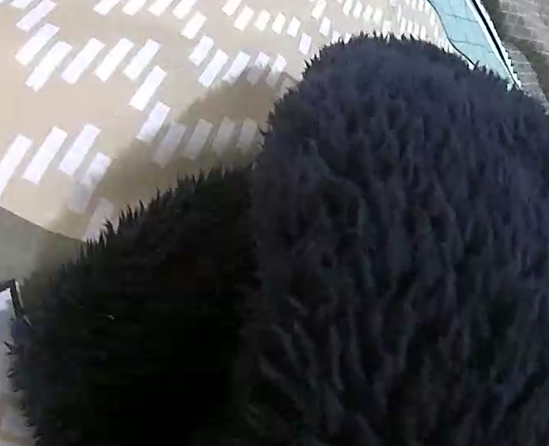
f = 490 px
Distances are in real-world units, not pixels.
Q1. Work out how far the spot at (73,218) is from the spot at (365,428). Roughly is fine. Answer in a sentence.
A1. I get 80 millimetres.

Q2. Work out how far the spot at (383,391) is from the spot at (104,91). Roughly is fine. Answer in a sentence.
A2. I get 101 millimetres.

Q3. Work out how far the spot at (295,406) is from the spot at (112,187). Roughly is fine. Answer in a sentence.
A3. I get 75 millimetres.

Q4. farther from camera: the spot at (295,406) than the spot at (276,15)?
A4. No.

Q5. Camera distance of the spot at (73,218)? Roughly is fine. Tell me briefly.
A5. Around 104 millimetres.

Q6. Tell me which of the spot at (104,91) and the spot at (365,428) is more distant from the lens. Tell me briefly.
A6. Looks like the spot at (104,91).

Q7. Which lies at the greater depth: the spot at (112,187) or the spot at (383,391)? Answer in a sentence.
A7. The spot at (112,187) is the more distant one.

